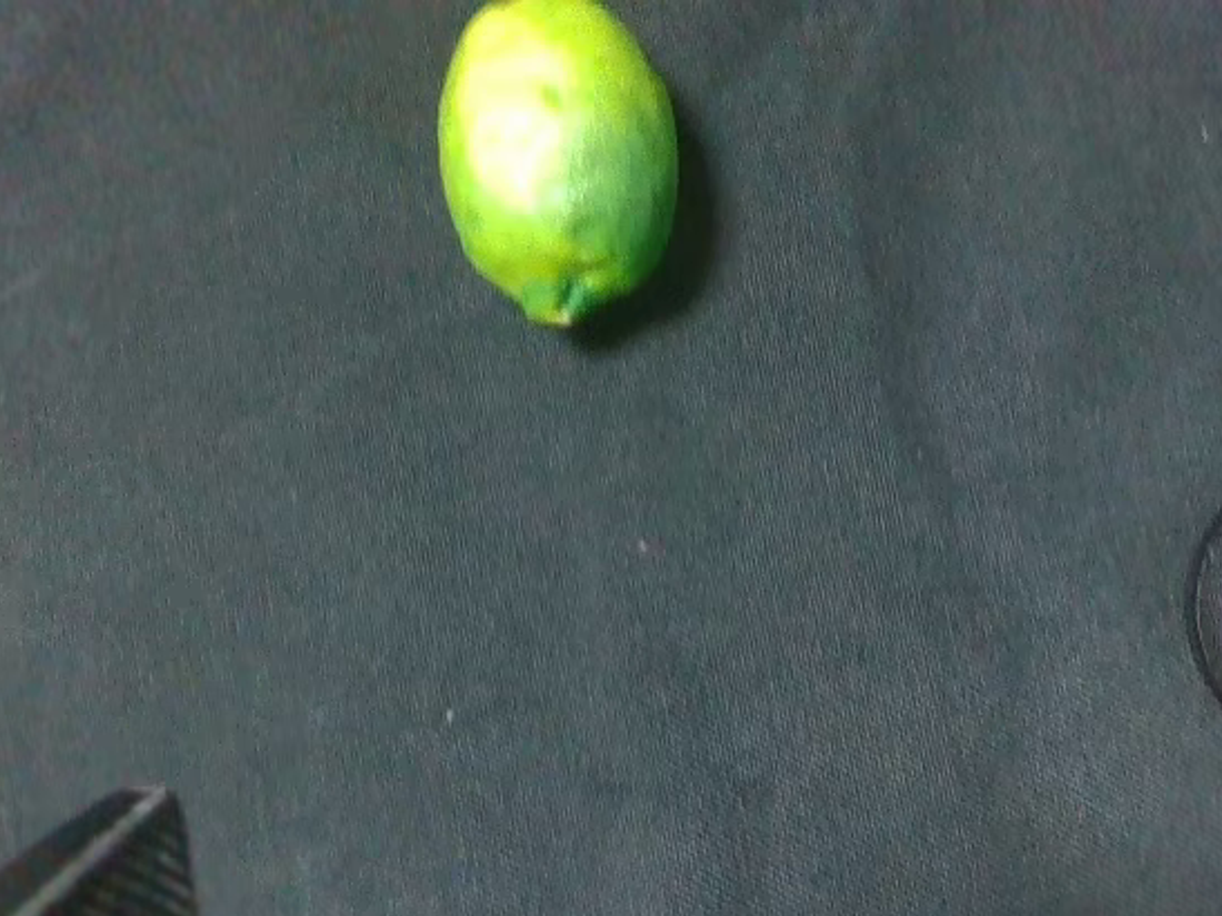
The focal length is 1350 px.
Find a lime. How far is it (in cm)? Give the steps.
Position in the image: (555, 112)
Edges: (441, 163), (675, 163)
Size in pixels = 675 - 441 = 234 px
Real size: about 6.1 cm
Depth = focal length * real size / size in pixels = 1350 * 6.1 / 234 = 35.2 cm
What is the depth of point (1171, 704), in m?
0.374
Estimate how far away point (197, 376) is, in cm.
39.8
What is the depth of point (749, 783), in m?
0.376
